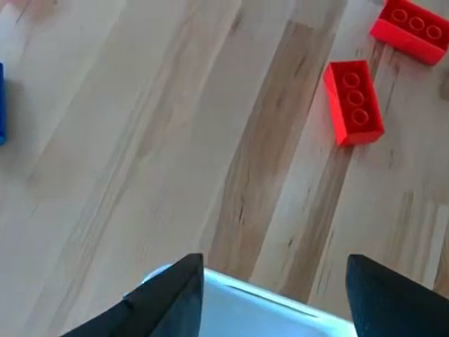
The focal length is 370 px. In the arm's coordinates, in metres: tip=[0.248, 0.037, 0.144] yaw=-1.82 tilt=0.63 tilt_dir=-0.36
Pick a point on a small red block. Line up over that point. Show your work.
Small red block: at (408, 27)
Where the gripper would land: (245, 297)
Offset right in the picture ≈ 0.135 m
Offset up in the picture ≈ 0.218 m
Picture right, in the arm's axes = (cos(yaw), sin(yaw)) = (cos(-1.82), sin(-1.82)) = (-0.247, -0.969)
Picture up, in the arm's axes = (-sin(yaw), cos(yaw)) = (0.969, -0.247)
Move = offset right × picture right + offset up × picture up = 0.135 × (-0.247, -0.969) + 0.218 × (0.969, -0.247) = (0.178, -0.185) m
New position = tip + move = (0.248, 0.037) + (0.178, -0.185) = (0.426, -0.148) m
Length of the move = √(0.178² + (-0.185)²) = 0.257 m
Lined up before the move (within 0.02 m)? 0.257 ≥ 0.02, so no
